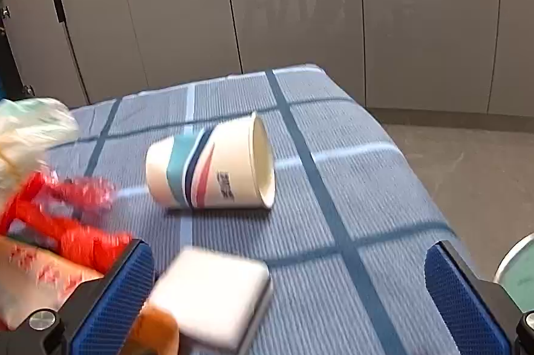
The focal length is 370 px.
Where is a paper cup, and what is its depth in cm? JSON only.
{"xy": [211, 171], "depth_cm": 24.9}
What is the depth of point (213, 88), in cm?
47.0
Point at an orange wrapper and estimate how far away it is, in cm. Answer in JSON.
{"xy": [150, 352], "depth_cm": 15.7}
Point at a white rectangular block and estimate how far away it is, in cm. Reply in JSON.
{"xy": [214, 306], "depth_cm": 17.8}
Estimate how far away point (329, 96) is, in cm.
42.5
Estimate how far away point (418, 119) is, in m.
1.228
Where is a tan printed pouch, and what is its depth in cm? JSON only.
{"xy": [26, 279], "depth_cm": 16.4}
